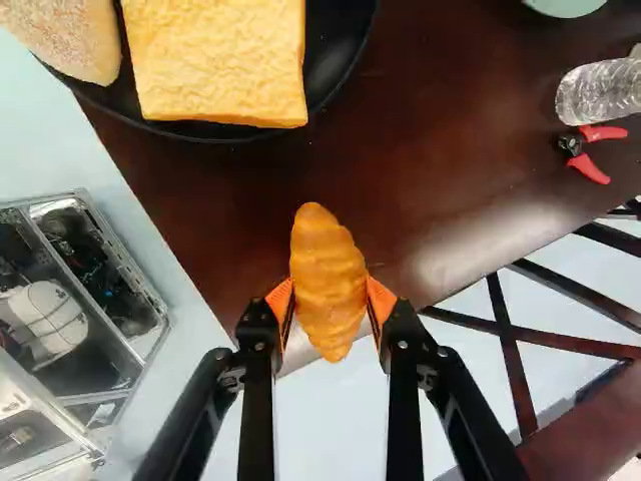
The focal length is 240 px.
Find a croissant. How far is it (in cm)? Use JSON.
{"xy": [328, 276], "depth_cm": 17.1}
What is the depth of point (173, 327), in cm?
95.3
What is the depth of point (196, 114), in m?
0.158
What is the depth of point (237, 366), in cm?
12.0
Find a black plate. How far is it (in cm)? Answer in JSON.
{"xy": [346, 49], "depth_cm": 18.4}
